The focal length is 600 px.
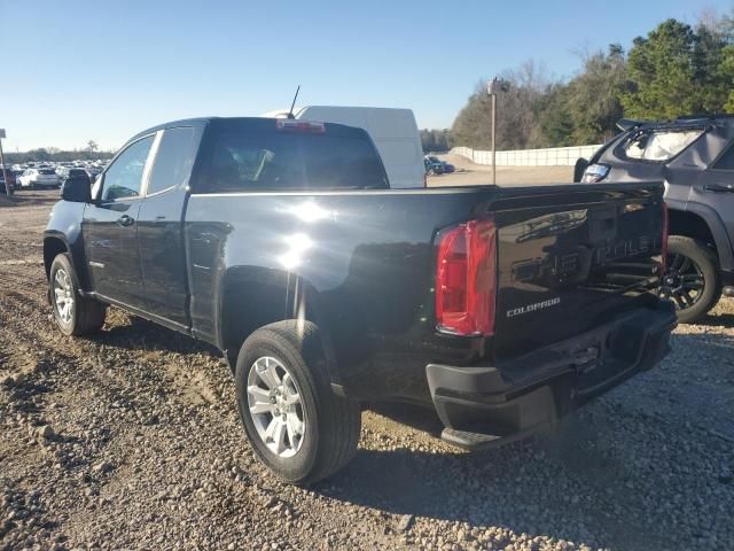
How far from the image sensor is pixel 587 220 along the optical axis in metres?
2.87

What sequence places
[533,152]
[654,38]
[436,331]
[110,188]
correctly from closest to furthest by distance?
1. [436,331]
2. [110,188]
3. [654,38]
4. [533,152]

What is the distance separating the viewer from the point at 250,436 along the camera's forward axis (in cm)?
337

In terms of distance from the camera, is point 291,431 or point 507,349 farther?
point 291,431

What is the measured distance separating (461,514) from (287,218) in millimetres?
1700

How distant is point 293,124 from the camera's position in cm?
440

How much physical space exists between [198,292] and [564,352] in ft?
7.15

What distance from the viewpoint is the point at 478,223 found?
236 cm

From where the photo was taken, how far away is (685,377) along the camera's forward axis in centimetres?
439

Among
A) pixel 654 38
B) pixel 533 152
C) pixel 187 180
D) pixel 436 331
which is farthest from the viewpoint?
pixel 533 152

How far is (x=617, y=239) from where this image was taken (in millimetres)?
3107

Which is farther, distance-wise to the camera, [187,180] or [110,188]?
[110,188]

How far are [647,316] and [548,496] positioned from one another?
1115mm

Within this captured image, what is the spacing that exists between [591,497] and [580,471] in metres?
0.24

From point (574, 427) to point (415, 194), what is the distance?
202 cm

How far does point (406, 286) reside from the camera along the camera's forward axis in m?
2.53

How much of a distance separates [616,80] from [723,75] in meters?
17.7

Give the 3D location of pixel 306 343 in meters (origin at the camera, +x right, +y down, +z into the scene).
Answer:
(-0.29, 0.33, 2.90)

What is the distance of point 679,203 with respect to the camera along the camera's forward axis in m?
5.48

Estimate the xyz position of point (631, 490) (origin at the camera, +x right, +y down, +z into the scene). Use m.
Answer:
(1.34, 1.09, 3.02)

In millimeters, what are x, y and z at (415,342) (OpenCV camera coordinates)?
(207, 285, 2527)

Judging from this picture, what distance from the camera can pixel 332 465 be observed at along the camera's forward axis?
9.76 ft

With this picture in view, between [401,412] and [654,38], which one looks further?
[654,38]
